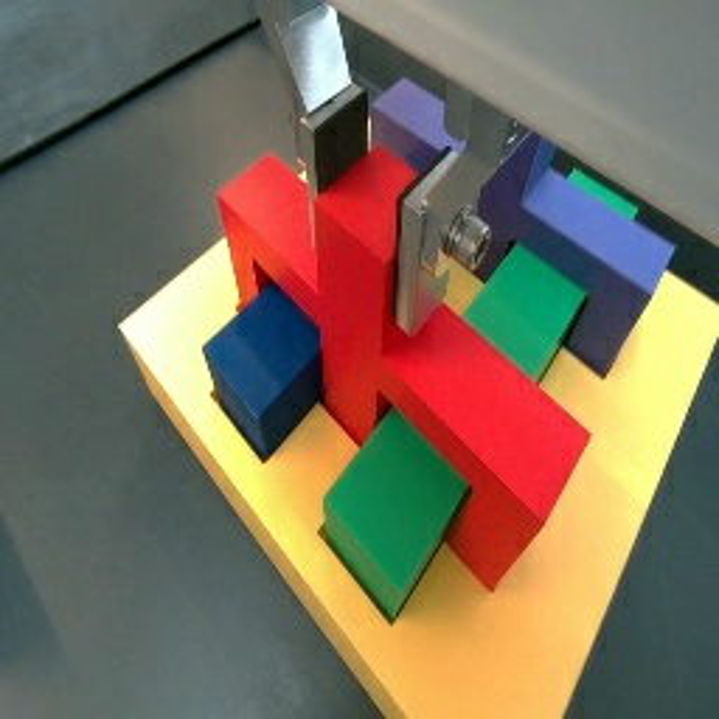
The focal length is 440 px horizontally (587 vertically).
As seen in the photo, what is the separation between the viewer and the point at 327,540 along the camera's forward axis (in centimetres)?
18.3

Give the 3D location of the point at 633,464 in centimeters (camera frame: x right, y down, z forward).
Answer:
(12.6, 3.6, 19.5)

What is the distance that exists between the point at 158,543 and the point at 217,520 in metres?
0.031

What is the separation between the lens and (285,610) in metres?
0.215

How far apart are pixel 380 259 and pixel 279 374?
0.074 metres

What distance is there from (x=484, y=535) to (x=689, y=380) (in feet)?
0.470

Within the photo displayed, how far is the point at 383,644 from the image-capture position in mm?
161

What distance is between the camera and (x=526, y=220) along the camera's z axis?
0.681 ft

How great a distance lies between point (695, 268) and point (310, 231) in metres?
0.285

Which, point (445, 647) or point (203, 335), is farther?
point (203, 335)

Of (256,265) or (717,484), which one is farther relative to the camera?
(717,484)

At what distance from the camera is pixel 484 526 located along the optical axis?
14.7 cm

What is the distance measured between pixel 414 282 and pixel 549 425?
5.5cm

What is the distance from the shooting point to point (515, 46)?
61 millimetres

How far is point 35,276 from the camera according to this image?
0.306 metres

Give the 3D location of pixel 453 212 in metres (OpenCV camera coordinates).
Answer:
(0.025, -0.027, 0.108)

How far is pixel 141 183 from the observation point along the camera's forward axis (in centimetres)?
35.2

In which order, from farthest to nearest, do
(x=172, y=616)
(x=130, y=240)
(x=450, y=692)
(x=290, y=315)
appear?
(x=130, y=240) > (x=172, y=616) > (x=290, y=315) > (x=450, y=692)

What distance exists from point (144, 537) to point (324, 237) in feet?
0.558

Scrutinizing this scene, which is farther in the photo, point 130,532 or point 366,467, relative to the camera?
point 130,532

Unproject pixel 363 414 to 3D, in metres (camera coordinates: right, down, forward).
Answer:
(0.005, 0.017, 0.178)

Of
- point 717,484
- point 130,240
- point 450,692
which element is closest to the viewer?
point 450,692

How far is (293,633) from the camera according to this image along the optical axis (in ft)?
0.692
